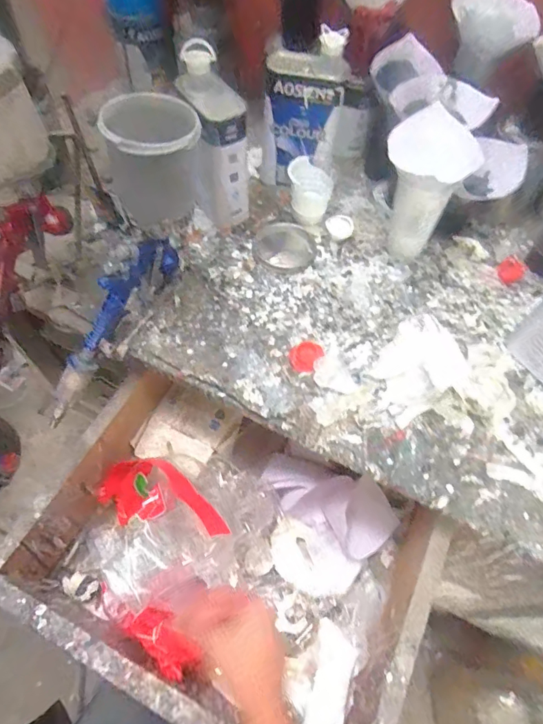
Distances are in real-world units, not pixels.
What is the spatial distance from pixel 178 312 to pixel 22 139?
26.4cm

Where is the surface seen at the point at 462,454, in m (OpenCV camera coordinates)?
(0.230, 0.111, 0.544)

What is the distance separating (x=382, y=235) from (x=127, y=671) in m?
0.674

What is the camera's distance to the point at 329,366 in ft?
1.915

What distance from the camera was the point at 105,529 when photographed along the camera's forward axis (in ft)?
2.289

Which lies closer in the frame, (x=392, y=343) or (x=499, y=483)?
(x=499, y=483)

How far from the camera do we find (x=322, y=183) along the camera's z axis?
27.38 inches

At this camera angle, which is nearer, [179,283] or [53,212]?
[53,212]

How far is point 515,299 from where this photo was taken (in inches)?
26.31

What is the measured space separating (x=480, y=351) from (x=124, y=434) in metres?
0.541

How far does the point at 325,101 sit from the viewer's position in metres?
0.649

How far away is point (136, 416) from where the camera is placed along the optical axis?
72.6 cm

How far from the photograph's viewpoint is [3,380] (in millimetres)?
1433

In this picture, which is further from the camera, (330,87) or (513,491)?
(330,87)

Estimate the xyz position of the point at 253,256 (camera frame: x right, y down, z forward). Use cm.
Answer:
(-2.8, -16.1, 69.1)

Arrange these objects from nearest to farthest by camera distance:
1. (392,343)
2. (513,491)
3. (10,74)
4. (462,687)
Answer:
(10,74)
(513,491)
(392,343)
(462,687)

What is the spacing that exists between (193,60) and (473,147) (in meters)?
0.373

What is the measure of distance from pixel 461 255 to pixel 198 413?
49.9cm

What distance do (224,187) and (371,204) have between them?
26.0 centimetres

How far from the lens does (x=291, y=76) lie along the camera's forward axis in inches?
24.65

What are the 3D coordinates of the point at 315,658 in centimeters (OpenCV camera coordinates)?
(6.0, 40.8, 61.6)

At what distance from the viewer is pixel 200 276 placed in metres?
0.657

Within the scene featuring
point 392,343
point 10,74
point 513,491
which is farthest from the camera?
point 392,343
